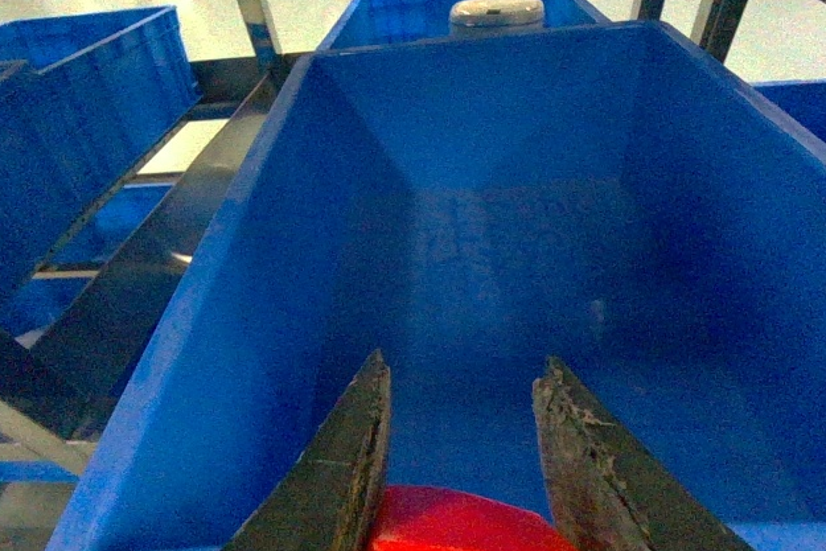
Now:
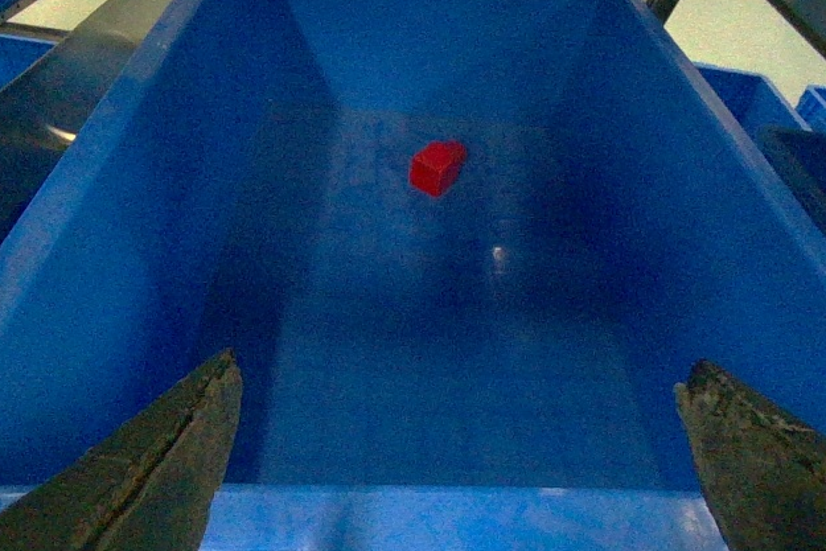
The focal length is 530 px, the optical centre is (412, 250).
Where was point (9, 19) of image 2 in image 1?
[139, 171]
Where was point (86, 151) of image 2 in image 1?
[202, 264]
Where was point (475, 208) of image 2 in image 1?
[559, 266]
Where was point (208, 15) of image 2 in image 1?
[290, 135]
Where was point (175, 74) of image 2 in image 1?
[268, 189]
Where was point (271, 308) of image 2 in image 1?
hidden
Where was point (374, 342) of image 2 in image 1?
[477, 411]
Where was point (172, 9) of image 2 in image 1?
[261, 137]
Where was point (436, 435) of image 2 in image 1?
hidden
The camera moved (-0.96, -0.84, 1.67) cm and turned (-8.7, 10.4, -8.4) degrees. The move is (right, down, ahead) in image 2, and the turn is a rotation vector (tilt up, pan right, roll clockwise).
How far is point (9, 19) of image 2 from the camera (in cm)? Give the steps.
In image 1: (139, 171)
Lens distortion: small
Without the rotation = (139, 171) rotated by (8.7, -10.4, 8.4) degrees = (11, 16)
Shift in y = 16 - 19 = -3 px, too small to triangulate
Estimated depth ≈ 72.0 cm
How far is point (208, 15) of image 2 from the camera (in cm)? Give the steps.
In image 1: (290, 135)
Lens distortion: small
Without the rotation = (290, 135) rotated by (8.7, -10.4, 8.4) degrees = (201, 11)
Shift in x = 201 - 208 = -7 px, too small to triangulate
Estimated depth ≈ 35.5 cm
